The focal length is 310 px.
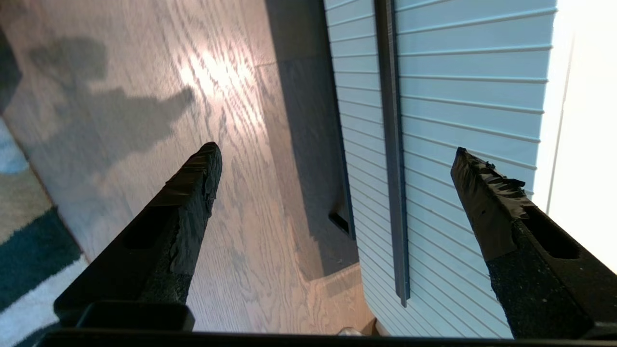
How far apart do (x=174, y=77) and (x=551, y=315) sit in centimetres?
52.9

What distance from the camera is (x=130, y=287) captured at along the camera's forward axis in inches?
2.41

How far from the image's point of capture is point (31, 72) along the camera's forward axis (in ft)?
1.360

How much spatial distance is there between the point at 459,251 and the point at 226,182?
39.6 cm

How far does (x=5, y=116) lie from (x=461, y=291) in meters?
0.623

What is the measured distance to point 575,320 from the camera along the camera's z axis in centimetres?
6.1

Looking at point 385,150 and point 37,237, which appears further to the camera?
point 37,237

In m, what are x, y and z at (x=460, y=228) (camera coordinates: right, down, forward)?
(0.154, 0.056, 0.318)

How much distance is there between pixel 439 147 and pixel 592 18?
14.4cm

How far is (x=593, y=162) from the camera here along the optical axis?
0.835ft

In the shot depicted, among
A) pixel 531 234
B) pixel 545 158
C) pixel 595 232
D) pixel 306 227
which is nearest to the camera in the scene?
pixel 531 234

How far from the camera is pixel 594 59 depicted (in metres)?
0.208

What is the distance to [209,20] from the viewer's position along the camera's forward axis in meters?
0.483

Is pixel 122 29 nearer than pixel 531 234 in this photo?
No

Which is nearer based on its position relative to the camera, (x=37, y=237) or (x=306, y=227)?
(x=37, y=237)

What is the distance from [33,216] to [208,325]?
36.8cm

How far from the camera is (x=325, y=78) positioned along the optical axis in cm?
58.9

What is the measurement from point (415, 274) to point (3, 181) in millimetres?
588

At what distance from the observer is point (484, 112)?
0.254 m

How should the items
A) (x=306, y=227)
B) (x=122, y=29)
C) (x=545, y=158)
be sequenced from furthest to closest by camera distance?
(x=306, y=227)
(x=122, y=29)
(x=545, y=158)

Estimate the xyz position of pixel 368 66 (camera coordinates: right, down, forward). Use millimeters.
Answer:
(72, -133, 381)

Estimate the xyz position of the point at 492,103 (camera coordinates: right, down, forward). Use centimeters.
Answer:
(14.5, -5.6, 24.5)

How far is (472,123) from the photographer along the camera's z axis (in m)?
0.267
